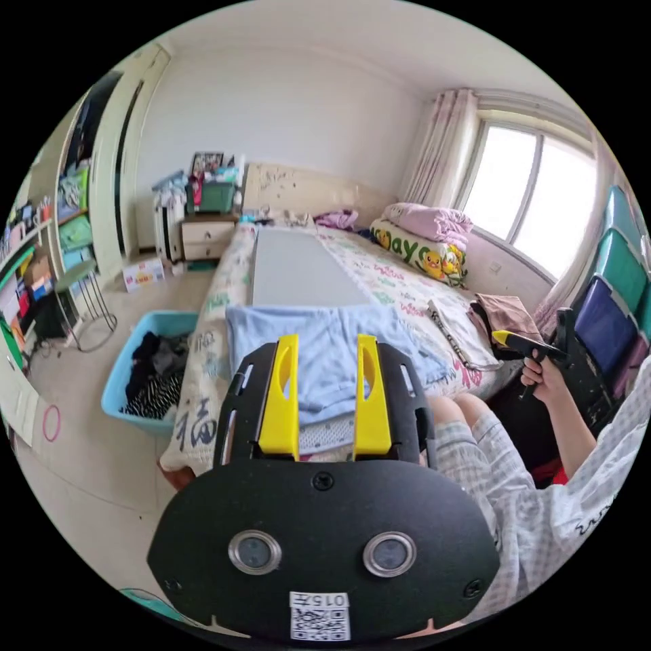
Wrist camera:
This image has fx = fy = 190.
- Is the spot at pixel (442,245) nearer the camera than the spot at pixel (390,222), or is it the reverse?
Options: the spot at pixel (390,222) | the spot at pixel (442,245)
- the spot at pixel (442,245)
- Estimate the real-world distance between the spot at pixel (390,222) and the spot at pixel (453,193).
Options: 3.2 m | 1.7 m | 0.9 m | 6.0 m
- 0.9 m
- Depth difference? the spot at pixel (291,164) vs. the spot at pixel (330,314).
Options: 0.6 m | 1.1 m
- 1.1 m
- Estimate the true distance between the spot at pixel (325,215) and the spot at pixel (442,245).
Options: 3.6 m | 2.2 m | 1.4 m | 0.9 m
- 1.4 m
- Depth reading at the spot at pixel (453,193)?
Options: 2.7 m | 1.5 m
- 1.5 m
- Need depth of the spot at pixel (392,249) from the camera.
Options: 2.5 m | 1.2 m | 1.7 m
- 1.7 m
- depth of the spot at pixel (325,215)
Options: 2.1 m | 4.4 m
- 2.1 m
